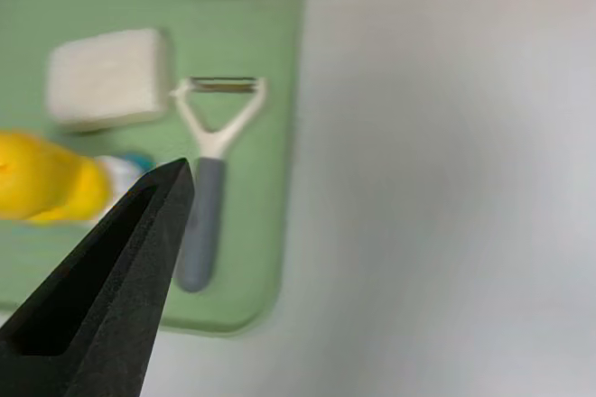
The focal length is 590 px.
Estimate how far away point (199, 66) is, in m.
0.403
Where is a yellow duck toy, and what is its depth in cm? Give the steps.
Pixel: (15, 177)
Edges: (33, 222), (50, 142)
Size in pixels = sqrt((50 - 33)**2 + (222 - 142)**2) = 82 px
Physical size ~ 4.6 cm
Depth = focal length * physical size / size in pixels = 590 * 4.6 / 82 = 33.1 cm
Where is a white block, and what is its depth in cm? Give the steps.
Pixel: (107, 79)
Edges: (99, 35), (116, 125)
Size in pixels = sqrt((116 - 99)**2 + (125 - 35)**2) = 92 px
Physical size ~ 6.3 cm
Depth = focal length * physical size / size in pixels = 590 * 6.3 / 92 = 40.4 cm
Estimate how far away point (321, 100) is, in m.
0.378
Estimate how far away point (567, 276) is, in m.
0.324
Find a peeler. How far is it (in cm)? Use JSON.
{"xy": [200, 242], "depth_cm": 36.5}
